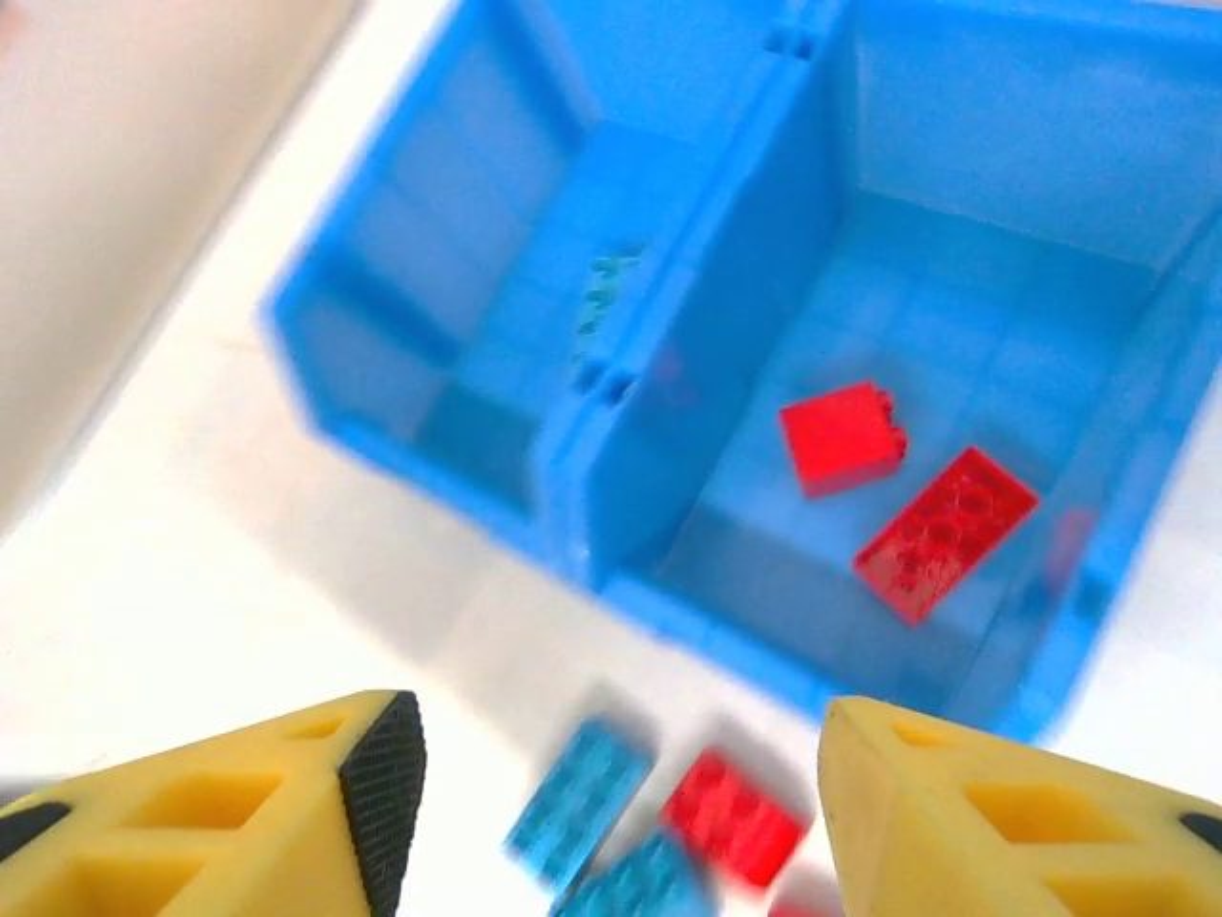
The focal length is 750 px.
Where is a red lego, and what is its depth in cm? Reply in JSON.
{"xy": [974, 505], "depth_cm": 28.0}
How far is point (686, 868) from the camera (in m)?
0.27
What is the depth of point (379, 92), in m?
0.48
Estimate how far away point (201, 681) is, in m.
0.40
